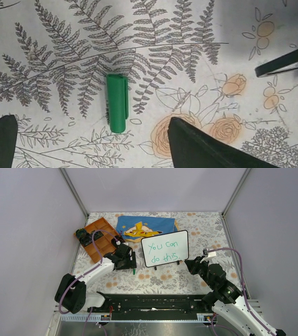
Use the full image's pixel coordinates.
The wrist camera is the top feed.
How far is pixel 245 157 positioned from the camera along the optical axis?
10.0 cm

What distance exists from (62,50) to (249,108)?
0.493 ft

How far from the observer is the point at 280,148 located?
0.268m

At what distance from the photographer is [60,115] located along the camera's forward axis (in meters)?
0.190

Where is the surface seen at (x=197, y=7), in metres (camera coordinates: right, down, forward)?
(0.030, -0.048, 0.192)

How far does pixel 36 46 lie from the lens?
0.168m

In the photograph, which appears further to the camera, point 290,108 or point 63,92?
point 290,108

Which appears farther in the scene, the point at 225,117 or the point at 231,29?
the point at 225,117

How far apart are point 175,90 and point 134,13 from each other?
64 mm

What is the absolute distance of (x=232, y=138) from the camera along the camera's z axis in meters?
0.246

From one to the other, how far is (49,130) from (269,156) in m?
0.188

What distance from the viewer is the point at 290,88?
9.58 inches

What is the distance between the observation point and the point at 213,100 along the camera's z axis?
0.739 ft

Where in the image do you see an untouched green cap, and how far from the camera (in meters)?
[117, 104], 0.190 meters

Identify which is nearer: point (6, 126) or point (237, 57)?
point (6, 126)

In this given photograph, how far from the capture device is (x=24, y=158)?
0.635 ft

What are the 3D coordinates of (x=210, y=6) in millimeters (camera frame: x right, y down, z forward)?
(38, -49, 195)
